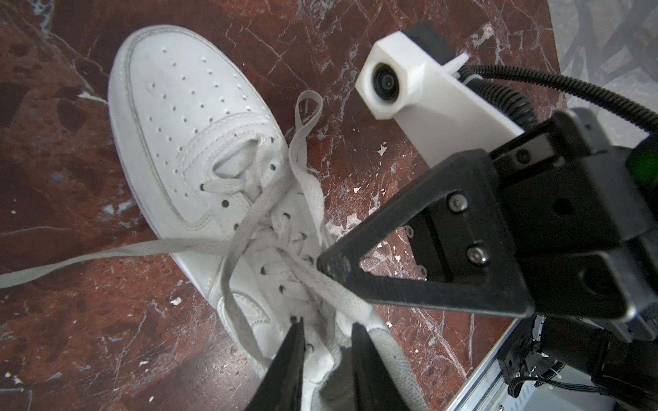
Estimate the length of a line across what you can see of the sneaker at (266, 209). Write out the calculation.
Real size ≈ 18.2 cm
Edge pixels: (221, 321), (314, 92)
Size in the image = √((314 - 221)² + (321 - 92)²) = 247 px
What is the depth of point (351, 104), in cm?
22.5
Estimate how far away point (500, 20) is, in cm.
32.1
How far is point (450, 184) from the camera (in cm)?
9.6
